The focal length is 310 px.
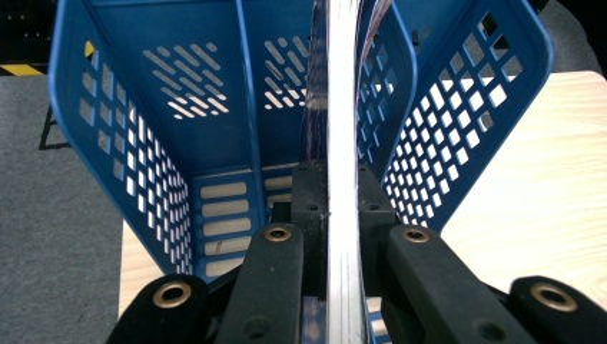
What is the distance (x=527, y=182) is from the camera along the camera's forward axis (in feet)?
1.486

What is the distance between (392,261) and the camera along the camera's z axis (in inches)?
2.85

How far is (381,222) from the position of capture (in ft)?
0.269

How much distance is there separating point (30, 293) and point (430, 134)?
1132 mm

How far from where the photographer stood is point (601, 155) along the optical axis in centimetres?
48.5

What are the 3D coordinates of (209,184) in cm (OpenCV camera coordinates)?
(-12.1, 1.6, 40.3)

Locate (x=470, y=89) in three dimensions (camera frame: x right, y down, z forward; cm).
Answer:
(12.6, -6.2, 23.4)

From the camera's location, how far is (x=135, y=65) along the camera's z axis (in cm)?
21.6

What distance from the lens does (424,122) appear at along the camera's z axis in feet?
0.982

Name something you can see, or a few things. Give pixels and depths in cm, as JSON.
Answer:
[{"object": "box", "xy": [108, 144], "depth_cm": 17.5}, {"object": "magazine", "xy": [342, 144], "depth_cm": 8.2}]

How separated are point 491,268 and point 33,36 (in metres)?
1.615

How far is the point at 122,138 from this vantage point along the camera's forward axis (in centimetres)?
19.7

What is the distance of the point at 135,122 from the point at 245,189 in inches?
7.69

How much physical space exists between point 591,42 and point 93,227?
2.138 m

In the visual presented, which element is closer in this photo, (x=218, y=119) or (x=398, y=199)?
(x=218, y=119)

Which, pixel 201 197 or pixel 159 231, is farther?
pixel 201 197

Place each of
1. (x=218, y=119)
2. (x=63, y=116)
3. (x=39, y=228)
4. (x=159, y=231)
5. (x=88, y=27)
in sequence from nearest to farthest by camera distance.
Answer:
(x=63, y=116) < (x=88, y=27) < (x=159, y=231) < (x=218, y=119) < (x=39, y=228)

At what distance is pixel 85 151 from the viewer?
0.148 m
